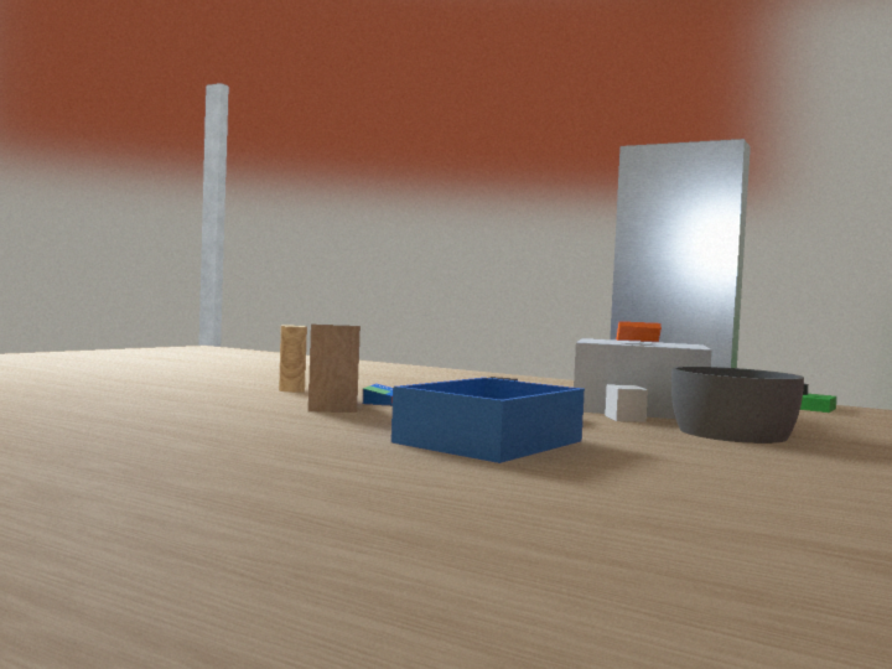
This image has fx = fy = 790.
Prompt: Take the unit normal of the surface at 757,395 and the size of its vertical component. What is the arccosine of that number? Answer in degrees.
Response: 87

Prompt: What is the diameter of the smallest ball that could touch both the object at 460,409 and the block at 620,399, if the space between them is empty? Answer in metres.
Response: 0.140

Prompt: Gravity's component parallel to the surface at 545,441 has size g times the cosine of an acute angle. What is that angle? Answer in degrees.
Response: 0

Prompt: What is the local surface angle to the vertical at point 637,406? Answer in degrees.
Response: 0

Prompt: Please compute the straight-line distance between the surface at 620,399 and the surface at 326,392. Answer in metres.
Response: 0.308

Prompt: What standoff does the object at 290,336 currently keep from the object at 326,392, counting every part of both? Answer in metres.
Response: 0.056

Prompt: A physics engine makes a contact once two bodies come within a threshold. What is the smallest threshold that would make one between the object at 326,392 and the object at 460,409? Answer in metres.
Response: 0.131

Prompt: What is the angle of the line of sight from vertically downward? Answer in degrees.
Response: 87

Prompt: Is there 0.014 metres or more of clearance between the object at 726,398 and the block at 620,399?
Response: Yes

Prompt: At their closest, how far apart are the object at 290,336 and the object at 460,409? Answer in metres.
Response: 0.291

